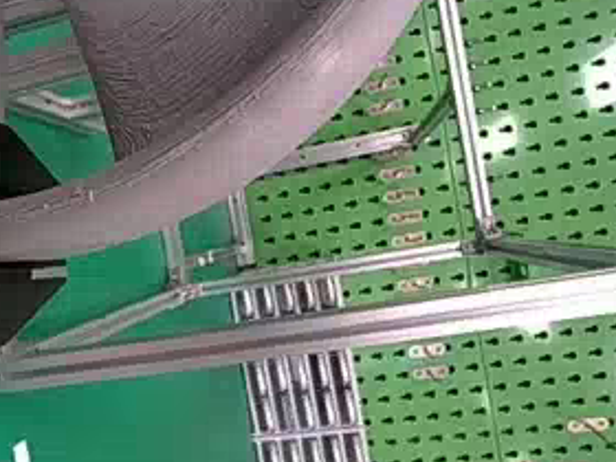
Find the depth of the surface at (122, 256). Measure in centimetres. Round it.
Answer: It's 54 centimetres away.
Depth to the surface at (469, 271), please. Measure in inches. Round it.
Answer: Its depth is about 42 inches.
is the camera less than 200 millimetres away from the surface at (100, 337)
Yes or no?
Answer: no
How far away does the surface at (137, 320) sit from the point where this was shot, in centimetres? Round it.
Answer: About 49 centimetres from the camera.
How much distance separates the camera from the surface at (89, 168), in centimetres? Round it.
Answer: About 51 centimetres.
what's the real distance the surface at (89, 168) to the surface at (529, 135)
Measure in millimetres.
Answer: Looks like 915 millimetres.
